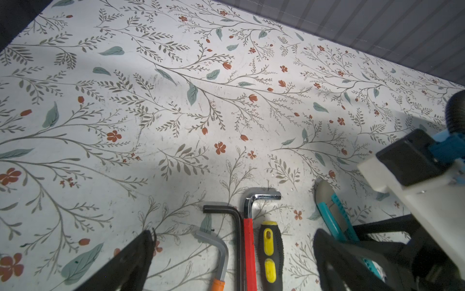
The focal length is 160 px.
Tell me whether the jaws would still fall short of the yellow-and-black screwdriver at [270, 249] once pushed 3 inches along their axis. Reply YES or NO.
NO
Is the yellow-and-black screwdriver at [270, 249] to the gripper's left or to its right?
right
